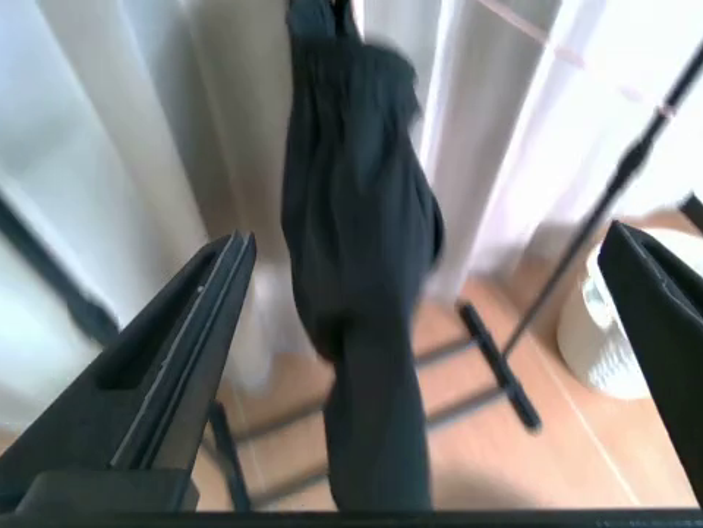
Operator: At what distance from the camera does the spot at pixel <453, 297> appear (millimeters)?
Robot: 1406
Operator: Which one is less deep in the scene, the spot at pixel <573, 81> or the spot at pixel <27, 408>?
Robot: spot at pixel <573, 81>
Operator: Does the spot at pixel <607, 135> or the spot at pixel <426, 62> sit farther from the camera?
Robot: spot at pixel <607, 135>
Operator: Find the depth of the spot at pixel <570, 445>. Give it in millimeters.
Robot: 1221
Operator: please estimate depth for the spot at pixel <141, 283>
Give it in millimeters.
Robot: 869
